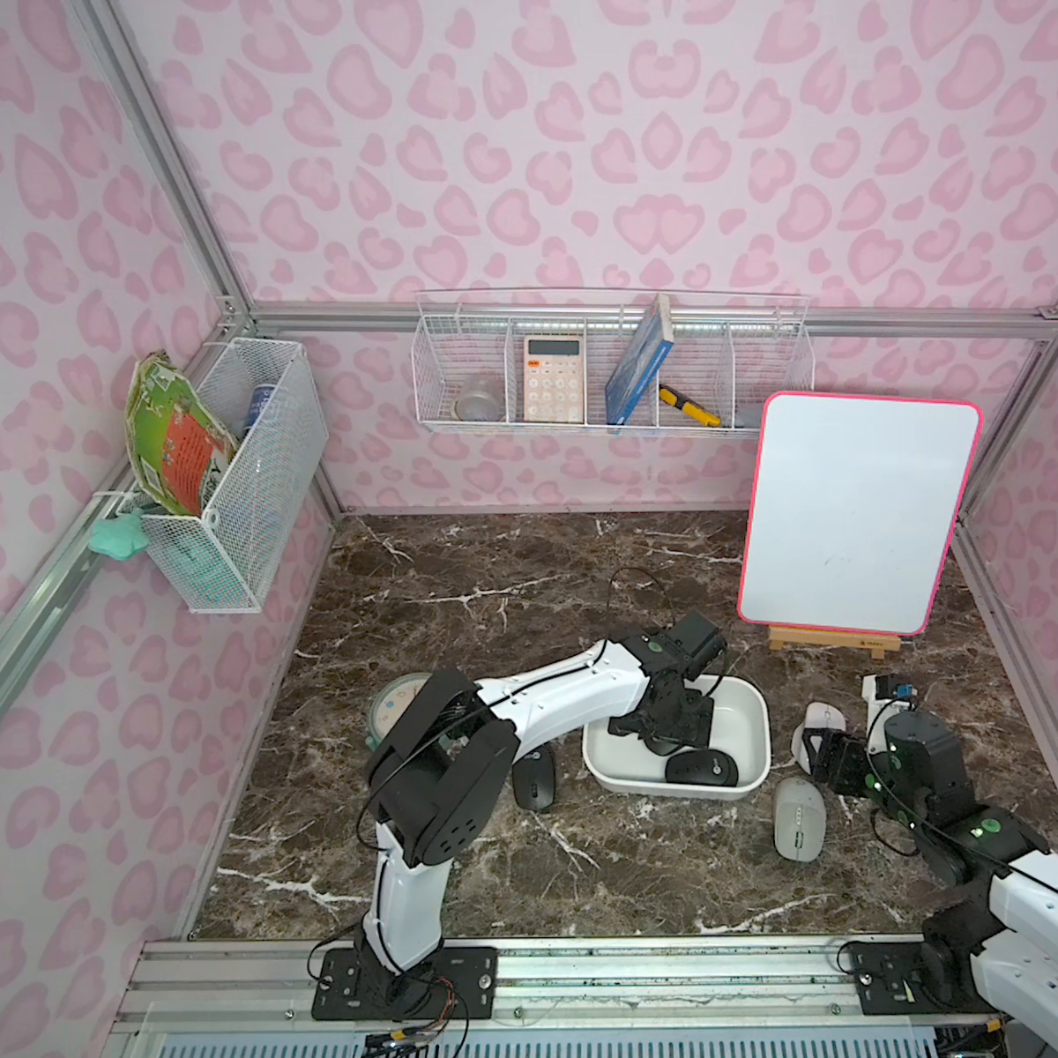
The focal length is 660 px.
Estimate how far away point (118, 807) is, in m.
0.751
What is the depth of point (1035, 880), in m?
0.549
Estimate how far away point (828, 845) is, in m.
0.848
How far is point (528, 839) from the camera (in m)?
0.855
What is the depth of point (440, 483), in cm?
123.0
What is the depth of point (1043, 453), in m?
1.065
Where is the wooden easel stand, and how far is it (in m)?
(778, 636), 1.015 m
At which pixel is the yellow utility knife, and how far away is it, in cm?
(670, 396), 100.2 cm
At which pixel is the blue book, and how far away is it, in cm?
(634, 376), 91.4 cm
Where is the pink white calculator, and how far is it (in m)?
(554, 385), 0.968 m
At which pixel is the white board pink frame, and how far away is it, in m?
(853, 510), 0.924 m
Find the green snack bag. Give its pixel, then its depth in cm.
(177, 443), 75.7 cm
